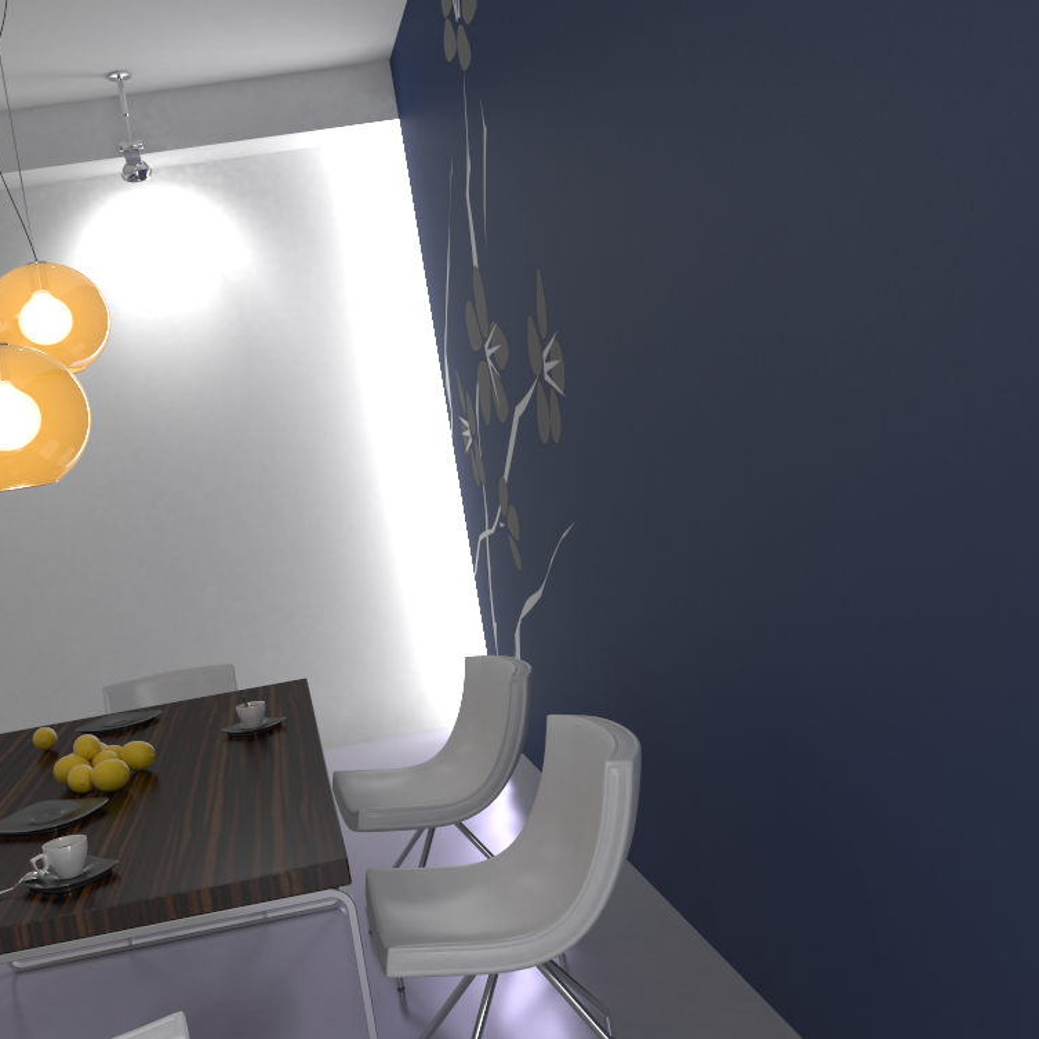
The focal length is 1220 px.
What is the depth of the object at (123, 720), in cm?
383.4
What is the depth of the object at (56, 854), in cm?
225.8
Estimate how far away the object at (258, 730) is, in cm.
340.3
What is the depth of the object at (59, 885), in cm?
226.8
